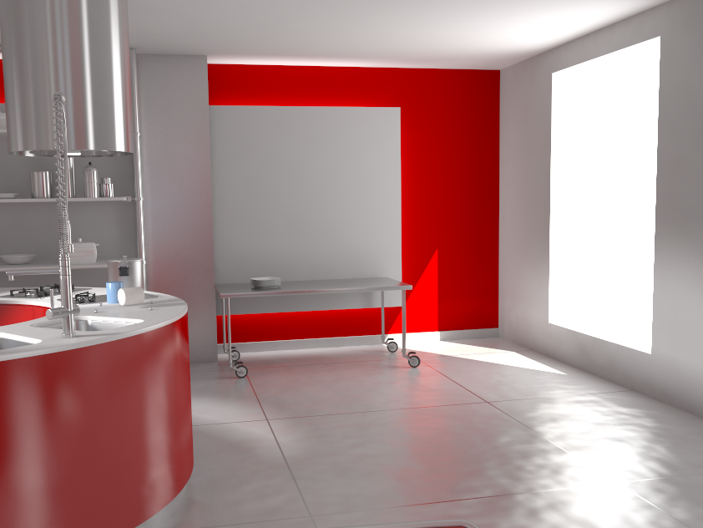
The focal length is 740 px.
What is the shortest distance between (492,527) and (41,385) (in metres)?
1.88

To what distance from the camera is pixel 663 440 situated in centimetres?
419

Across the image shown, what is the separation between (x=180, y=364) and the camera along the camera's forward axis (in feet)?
10.8

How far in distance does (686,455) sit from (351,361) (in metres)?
3.01

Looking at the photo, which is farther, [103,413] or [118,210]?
[118,210]

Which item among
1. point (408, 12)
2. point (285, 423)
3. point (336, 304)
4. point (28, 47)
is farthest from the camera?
point (336, 304)

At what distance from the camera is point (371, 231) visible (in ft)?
22.0

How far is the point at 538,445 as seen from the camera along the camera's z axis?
4.12m

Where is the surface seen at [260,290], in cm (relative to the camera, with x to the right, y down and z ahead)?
(-72, 21, 585)

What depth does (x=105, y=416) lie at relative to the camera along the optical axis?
2.75 metres

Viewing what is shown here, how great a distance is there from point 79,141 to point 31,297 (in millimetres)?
913

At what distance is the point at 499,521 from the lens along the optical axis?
10.3 feet

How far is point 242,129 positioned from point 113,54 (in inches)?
101

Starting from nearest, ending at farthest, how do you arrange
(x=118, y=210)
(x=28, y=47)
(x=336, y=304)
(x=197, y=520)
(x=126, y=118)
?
1. (x=197, y=520)
2. (x=28, y=47)
3. (x=126, y=118)
4. (x=118, y=210)
5. (x=336, y=304)

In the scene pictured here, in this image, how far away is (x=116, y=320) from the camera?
127 inches

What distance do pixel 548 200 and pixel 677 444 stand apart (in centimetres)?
273

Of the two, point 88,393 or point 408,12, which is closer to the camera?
point 88,393

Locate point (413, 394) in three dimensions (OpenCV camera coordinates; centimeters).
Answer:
(44, 93, 524)

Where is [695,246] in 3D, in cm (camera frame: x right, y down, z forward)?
(212, -10, 463)

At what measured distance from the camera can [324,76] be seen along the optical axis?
6.80 metres

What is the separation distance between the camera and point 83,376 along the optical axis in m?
2.66

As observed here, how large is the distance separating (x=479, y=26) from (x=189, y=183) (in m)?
2.64
